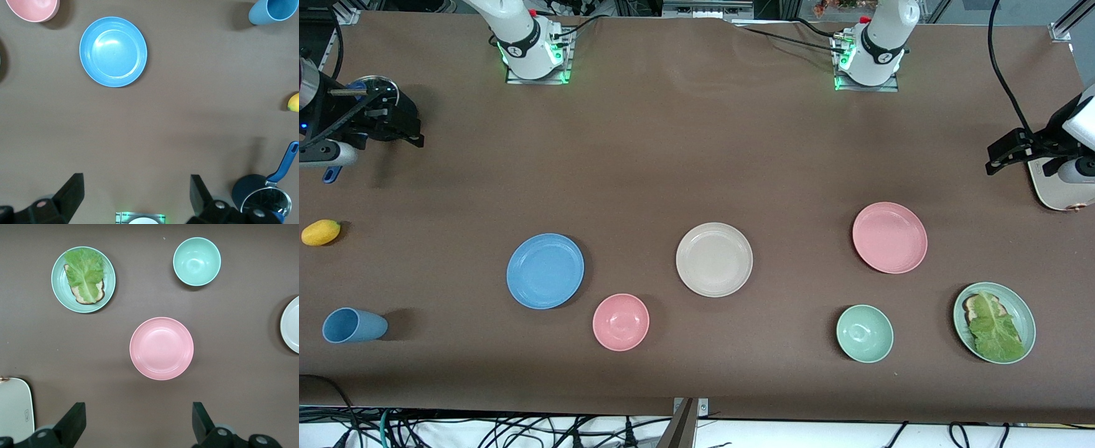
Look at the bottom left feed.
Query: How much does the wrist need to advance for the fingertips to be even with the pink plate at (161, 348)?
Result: Roughly 0.421 metres.
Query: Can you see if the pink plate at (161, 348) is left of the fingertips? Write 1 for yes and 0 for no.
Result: 0
